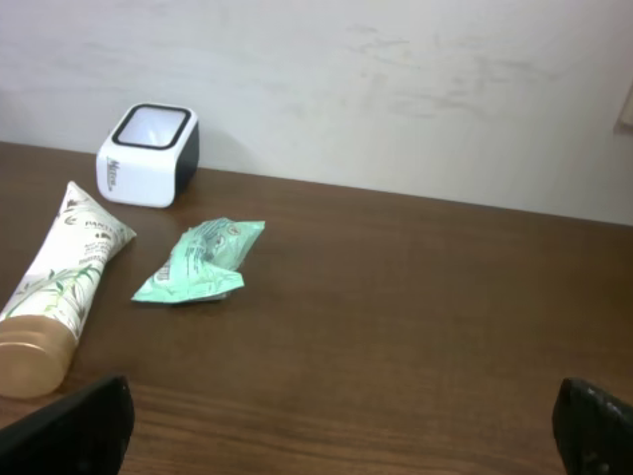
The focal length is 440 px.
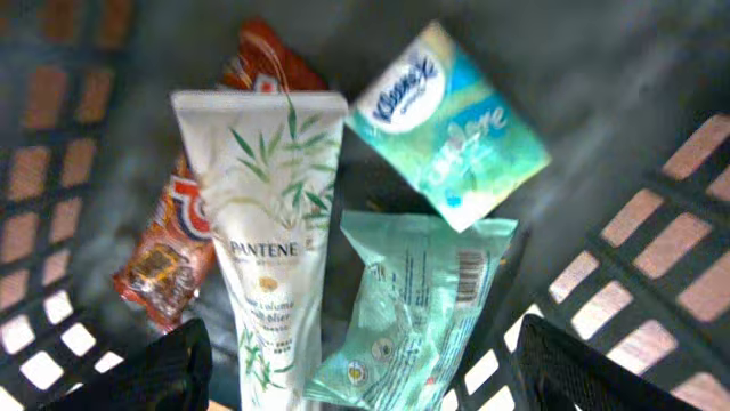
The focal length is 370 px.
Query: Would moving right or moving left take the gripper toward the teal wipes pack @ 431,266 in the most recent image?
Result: right
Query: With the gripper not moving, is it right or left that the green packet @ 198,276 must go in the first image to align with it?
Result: right
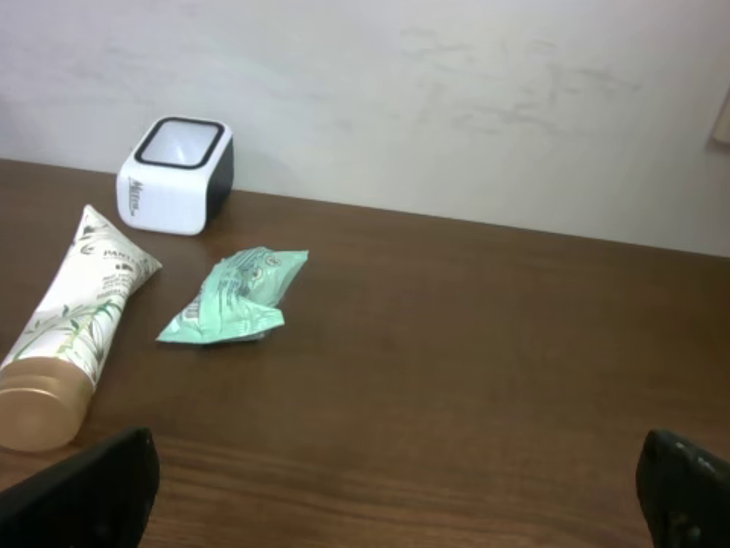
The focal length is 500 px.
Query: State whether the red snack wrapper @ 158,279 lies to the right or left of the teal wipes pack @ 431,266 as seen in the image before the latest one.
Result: left
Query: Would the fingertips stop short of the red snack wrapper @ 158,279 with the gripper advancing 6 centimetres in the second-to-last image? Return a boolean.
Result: true
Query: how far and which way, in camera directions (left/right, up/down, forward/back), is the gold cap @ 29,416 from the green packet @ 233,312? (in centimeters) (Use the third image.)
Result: left by 8.6, down by 5.0, back by 8.2
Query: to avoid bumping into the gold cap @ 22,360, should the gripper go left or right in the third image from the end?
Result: right
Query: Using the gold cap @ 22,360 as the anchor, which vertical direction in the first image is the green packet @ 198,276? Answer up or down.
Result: up
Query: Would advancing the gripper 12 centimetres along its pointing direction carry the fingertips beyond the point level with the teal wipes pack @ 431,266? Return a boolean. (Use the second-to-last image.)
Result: true
